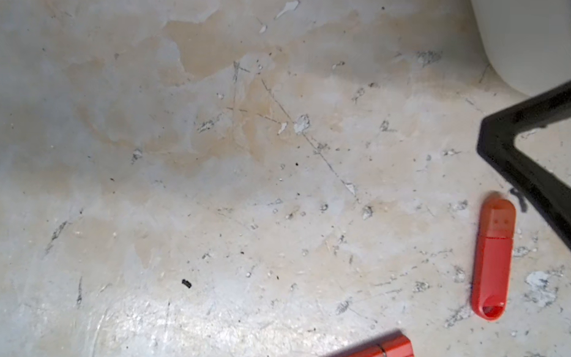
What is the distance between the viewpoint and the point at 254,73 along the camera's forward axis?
0.692 feet

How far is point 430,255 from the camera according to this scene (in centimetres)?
24.5

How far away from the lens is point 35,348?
0.191 metres

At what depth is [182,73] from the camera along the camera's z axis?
0.660 feet

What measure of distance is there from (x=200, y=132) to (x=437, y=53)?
0.134m

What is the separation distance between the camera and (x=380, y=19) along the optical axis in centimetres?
22.7

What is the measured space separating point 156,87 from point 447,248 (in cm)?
18.0

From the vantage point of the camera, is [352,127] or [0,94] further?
[352,127]

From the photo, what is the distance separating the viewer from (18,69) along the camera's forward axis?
0.591 feet

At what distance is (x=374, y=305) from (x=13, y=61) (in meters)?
0.222

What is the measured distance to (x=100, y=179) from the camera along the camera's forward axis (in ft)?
0.636

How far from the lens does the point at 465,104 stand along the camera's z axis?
244mm

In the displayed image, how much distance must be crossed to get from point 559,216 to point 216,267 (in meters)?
0.145

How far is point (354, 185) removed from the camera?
23.0 centimetres

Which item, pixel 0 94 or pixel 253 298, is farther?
pixel 253 298

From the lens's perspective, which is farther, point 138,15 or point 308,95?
point 308,95

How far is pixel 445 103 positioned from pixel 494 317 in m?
0.118

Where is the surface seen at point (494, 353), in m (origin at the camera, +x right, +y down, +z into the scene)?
(0.120, 0.097, 0.262)

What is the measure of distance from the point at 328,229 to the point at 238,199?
0.052m

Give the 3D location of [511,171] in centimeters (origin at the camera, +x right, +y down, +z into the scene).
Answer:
(7.7, -0.2, 15.7)

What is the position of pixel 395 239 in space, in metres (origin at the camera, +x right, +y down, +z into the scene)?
(0.058, 0.032, 0.239)
